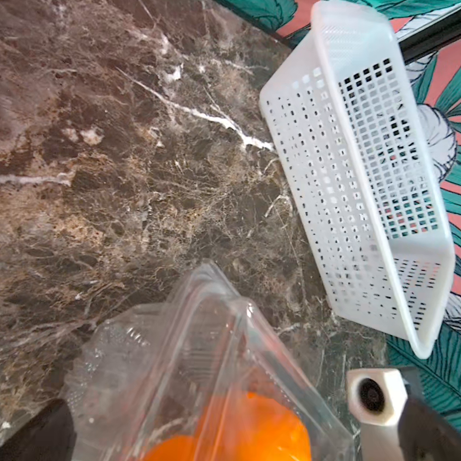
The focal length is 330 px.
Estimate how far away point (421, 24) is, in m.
0.528
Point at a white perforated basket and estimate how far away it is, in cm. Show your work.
Pixel: (339, 106)
Opposite edges: (311, 17), (408, 341)
Size in pixels = √((408 − 311)² + (341 − 17)²) = 338 px
Actual size ≈ 30.5 cm
Distance from the camera = focal length × actual size / size in pixels = 330 × 30.5 / 338 = 29.8 cm
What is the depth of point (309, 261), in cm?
40.9
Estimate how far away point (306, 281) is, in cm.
39.8
